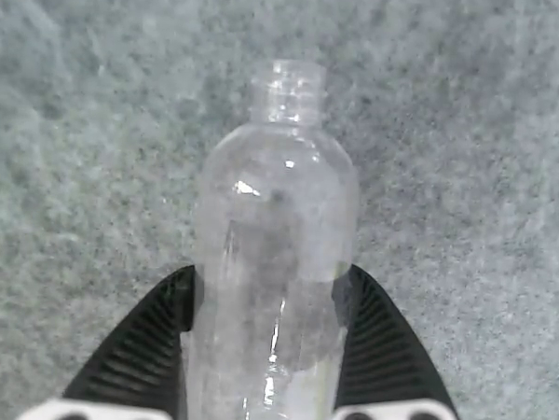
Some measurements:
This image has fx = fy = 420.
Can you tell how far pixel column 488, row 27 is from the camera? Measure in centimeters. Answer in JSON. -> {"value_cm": 13.1}
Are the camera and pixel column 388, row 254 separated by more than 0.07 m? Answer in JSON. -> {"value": true}
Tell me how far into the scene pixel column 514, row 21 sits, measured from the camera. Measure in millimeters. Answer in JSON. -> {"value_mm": 131}
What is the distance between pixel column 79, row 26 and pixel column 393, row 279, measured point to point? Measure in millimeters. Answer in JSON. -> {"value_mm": 128}
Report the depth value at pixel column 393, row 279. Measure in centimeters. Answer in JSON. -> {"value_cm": 15.2}
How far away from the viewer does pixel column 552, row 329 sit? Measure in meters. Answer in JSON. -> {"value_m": 0.167}
